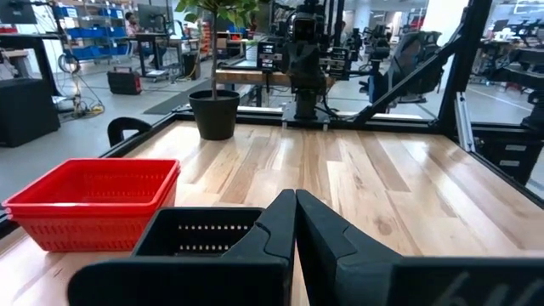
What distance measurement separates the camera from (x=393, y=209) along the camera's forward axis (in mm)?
416

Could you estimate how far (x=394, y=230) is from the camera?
37.3cm

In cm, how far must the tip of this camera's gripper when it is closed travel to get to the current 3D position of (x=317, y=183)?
38.3

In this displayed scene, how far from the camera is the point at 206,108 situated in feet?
2.012

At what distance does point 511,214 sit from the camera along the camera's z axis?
410 millimetres

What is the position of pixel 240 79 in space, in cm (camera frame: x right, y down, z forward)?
(-21.3, -49.2, 179.0)

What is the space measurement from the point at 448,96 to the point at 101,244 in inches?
30.97

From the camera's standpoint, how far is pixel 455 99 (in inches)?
26.97

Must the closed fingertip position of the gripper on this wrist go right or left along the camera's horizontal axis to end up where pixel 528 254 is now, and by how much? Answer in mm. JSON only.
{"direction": "right", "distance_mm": 303}

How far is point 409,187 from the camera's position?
1.570 ft

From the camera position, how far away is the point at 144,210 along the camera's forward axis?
29.5cm

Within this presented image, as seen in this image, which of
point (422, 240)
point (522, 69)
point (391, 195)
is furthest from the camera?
point (522, 69)

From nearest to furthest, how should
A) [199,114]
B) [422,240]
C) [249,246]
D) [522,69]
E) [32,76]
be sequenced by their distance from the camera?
[249,246], [422,240], [199,114], [522,69], [32,76]

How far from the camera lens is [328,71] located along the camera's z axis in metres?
0.563

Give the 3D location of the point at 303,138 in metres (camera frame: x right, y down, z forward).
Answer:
(0.073, -0.043, 0.692)

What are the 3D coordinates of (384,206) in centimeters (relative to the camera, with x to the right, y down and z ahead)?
(17.2, 7.9, 42.5)

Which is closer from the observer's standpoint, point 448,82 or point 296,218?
point 296,218

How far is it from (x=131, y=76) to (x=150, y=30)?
1.006 m

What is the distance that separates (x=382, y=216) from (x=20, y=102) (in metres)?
3.621

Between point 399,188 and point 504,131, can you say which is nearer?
point 399,188

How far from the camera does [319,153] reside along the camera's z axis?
604mm

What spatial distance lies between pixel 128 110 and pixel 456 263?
4.439 m

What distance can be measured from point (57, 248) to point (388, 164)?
55.0cm

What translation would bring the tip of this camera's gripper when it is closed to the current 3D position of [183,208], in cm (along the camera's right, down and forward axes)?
(-10.7, 3.8, 18.3)

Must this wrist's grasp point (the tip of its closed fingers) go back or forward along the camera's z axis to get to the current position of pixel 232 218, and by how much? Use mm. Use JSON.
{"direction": "forward", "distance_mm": 187}

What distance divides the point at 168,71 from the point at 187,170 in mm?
5578

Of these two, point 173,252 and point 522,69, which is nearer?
point 173,252
